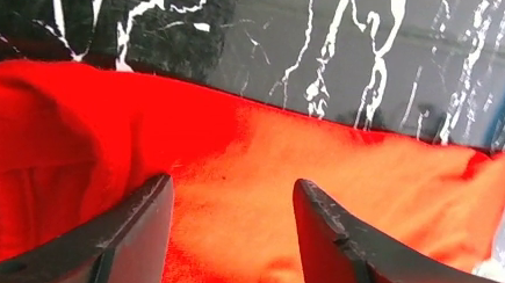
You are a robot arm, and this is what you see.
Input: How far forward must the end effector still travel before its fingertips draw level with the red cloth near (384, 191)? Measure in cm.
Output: 6.4 centimeters.
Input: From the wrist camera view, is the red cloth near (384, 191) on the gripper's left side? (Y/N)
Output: N.
